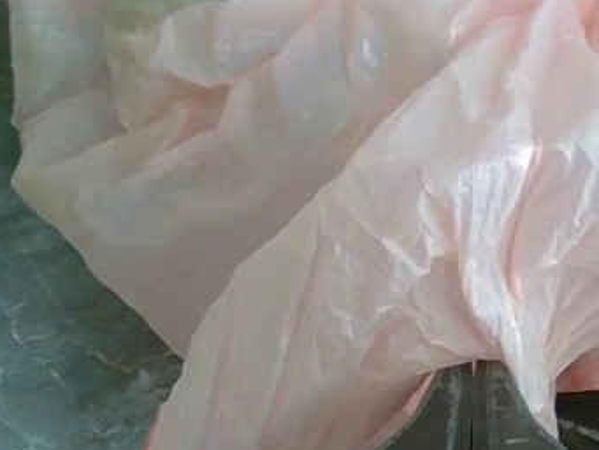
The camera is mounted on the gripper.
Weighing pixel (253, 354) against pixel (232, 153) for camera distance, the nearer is pixel (253, 354).
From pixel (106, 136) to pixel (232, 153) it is 1.6in.
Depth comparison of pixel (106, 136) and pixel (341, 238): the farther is pixel (106, 136).
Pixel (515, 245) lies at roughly 5.1in from the camera.
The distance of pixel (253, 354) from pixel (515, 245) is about 1.9in.
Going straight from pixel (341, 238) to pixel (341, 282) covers 0.3in.
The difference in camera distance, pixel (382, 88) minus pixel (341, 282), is 1.1in.
